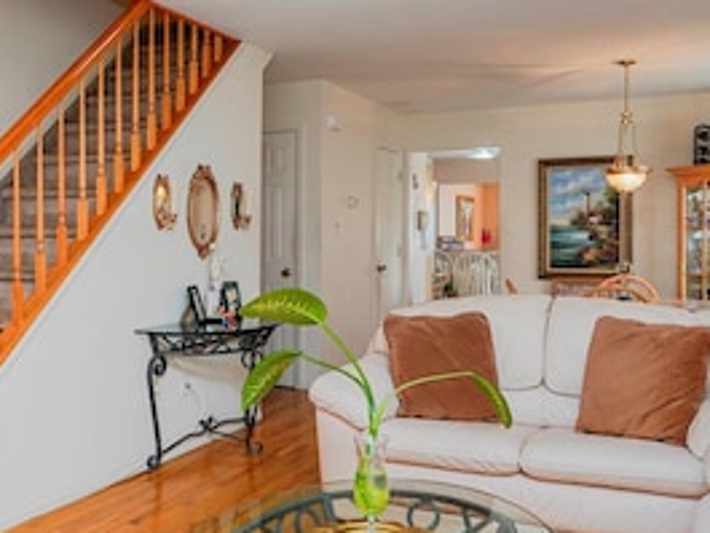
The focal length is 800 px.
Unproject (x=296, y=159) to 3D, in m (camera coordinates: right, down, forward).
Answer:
(-0.47, -0.82, 6.03)

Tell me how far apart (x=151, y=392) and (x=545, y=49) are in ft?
10.2

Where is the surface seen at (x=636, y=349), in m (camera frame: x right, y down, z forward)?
(1.04, 0.31, 3.11)

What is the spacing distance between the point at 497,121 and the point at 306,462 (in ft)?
13.6

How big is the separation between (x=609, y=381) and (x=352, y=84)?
3643mm

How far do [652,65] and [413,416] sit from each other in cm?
341

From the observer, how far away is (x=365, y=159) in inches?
267

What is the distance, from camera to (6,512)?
307 centimetres

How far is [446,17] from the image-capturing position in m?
4.24

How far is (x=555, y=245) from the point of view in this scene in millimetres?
7024

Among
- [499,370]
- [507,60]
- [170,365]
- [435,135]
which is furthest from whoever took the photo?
[435,135]

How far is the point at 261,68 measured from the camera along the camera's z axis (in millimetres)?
4959

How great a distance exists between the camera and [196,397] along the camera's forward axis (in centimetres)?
438

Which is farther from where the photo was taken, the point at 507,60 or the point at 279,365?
the point at 507,60

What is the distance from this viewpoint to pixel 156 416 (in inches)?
157

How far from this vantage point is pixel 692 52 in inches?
200

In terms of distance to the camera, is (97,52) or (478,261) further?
(478,261)

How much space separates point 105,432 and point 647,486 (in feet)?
7.60

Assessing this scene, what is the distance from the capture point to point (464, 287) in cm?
869

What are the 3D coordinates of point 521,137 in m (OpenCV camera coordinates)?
(1.43, -1.14, 7.14)

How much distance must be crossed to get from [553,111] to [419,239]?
222 centimetres

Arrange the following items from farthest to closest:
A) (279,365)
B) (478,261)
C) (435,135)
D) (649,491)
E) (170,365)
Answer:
(478,261)
(435,135)
(170,365)
(649,491)
(279,365)

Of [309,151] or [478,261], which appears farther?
[478,261]
